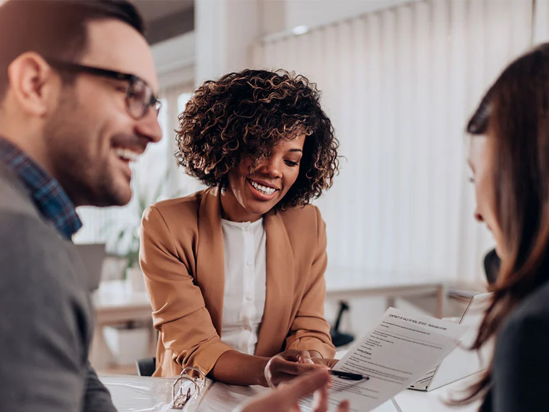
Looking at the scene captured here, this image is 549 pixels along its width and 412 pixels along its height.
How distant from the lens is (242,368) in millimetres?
1342

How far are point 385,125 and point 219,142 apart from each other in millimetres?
2302

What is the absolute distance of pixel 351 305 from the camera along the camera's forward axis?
4.04m

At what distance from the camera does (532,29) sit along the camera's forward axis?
118 inches

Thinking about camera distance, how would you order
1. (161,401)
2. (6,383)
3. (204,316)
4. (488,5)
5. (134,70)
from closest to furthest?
(6,383)
(134,70)
(161,401)
(204,316)
(488,5)

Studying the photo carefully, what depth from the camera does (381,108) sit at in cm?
372

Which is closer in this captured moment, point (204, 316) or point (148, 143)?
point (148, 143)

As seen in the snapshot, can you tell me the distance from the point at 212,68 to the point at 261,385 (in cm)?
336

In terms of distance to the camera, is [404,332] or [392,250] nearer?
[404,332]

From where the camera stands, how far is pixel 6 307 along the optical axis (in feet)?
1.85

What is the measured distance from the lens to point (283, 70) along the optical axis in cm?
170

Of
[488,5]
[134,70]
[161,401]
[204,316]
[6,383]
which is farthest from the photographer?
[488,5]

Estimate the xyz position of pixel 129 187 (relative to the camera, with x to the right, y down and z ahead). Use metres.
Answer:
(-0.20, -0.03, 0.79)

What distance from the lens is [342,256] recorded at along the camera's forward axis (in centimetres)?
401

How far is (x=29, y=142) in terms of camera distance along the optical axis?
0.71 meters

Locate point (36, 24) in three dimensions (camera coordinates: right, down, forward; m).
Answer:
(-0.30, -0.23, 0.71)

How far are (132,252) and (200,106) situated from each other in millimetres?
2066

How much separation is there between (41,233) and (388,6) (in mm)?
3428

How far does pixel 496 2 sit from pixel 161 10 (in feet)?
11.1

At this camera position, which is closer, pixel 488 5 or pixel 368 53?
pixel 488 5

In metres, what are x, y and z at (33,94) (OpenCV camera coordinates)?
(-0.30, -0.14, 0.70)

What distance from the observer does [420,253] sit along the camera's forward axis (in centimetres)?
354

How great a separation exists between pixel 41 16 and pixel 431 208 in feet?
9.95
